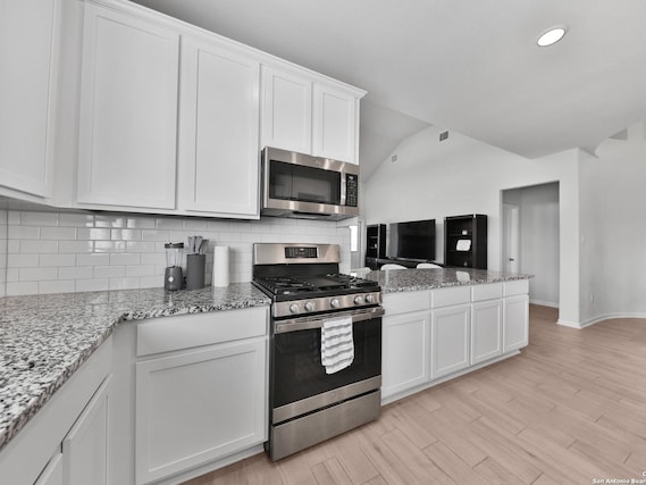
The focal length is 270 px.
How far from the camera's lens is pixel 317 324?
156 cm

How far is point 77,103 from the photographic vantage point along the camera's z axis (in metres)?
1.44

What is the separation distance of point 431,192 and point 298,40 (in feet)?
16.2

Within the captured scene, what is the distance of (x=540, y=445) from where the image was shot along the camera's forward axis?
5.36ft

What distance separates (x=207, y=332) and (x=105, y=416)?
0.45 meters

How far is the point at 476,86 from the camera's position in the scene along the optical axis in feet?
7.84

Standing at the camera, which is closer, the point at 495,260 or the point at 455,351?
the point at 455,351

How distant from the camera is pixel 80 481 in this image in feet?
2.65

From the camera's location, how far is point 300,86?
203 centimetres

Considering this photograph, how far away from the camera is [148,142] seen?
159cm

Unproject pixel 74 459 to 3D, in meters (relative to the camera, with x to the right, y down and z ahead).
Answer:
(-0.68, 0.59, 0.77)

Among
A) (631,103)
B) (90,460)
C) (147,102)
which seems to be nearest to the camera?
(90,460)

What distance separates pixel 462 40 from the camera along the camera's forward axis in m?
1.85

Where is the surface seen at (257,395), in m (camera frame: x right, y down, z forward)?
(-0.35, 0.83, 1.49)

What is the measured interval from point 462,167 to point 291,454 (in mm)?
5572

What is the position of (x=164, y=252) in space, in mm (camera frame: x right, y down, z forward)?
(-1063, 68, 1858)

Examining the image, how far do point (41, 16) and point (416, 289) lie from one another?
7.89 ft

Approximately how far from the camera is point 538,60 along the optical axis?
207cm

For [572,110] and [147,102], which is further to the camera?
[572,110]

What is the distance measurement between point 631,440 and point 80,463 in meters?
2.81

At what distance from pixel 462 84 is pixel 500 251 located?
134 inches

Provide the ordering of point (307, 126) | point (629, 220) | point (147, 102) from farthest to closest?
point (629, 220), point (307, 126), point (147, 102)

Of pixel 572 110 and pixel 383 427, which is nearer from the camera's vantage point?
pixel 383 427
